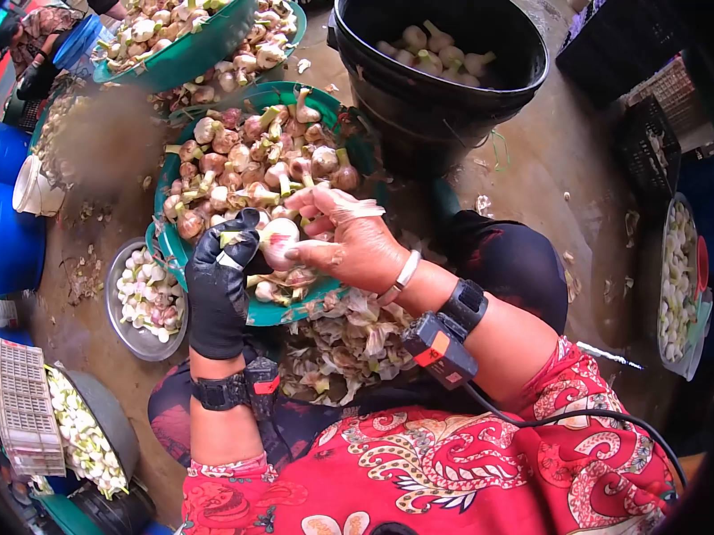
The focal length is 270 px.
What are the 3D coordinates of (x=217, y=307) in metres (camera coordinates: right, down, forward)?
(-0.127, 0.038, 0.227)

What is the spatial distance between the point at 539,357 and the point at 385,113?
405 millimetres

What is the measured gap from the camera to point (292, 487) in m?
0.176

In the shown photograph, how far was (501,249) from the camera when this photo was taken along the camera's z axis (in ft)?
0.912

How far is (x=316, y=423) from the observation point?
37.3 centimetres

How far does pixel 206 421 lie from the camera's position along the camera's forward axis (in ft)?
0.734

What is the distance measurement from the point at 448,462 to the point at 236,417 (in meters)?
0.215

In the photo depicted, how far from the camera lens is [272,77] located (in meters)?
0.643

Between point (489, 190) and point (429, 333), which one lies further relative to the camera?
point (489, 190)

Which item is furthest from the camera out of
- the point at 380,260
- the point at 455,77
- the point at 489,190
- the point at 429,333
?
the point at 489,190

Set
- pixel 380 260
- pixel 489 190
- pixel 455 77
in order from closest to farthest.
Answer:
pixel 380 260, pixel 455 77, pixel 489 190

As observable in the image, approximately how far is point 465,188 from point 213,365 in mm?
689

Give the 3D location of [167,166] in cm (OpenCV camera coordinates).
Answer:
(-45.9, -24.4, 51.6)

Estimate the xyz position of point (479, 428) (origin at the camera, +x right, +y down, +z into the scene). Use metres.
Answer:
(0.107, 0.137, 0.188)

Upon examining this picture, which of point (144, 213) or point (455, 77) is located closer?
point (455, 77)

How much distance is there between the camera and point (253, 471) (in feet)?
0.753

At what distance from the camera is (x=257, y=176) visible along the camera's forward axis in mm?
567

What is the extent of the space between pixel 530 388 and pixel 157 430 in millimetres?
436

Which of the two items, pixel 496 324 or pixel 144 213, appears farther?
pixel 144 213

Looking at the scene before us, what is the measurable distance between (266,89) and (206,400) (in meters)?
0.626

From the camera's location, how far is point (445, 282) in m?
0.231

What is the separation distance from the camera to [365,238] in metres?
0.226

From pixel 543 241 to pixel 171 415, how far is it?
1.650ft
